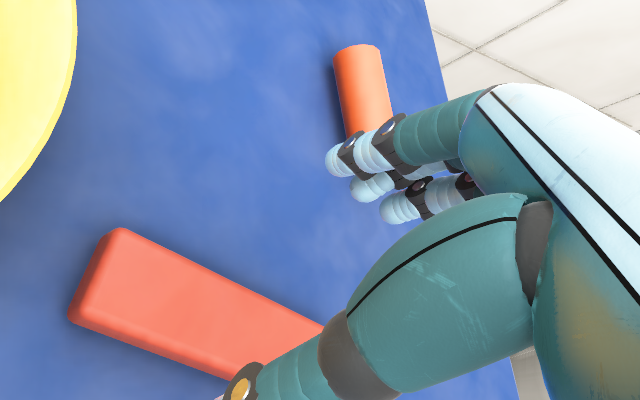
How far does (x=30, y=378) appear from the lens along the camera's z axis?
16.9 cm

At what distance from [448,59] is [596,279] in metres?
1.157

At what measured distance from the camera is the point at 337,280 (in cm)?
27.8

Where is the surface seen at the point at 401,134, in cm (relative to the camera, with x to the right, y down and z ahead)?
(2.2, -1.8, 14.3)

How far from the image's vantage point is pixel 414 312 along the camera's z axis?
82 millimetres

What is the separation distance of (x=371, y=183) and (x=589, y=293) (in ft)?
0.405

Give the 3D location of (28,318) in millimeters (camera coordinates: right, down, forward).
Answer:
(-97, 40, 174)

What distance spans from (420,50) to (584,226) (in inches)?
14.61

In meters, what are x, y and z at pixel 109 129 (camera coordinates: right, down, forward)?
(-0.086, -0.029, 0.213)

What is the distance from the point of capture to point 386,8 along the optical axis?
1.304 feet

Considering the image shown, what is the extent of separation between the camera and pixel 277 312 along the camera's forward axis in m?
0.222

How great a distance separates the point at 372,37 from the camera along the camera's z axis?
0.372 metres

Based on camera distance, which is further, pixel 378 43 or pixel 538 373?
pixel 538 373

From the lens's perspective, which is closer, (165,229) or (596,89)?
(165,229)

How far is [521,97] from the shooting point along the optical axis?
103mm

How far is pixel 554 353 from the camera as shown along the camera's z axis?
0.068 meters

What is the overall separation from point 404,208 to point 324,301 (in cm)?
10.0

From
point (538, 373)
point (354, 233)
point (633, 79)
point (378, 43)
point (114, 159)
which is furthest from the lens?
point (633, 79)

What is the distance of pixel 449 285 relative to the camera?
7.9 centimetres

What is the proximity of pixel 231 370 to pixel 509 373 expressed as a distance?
0.244 metres

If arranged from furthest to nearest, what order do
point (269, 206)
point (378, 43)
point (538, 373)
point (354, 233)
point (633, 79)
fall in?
point (633, 79), point (538, 373), point (378, 43), point (354, 233), point (269, 206)

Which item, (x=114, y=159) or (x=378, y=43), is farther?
(x=378, y=43)
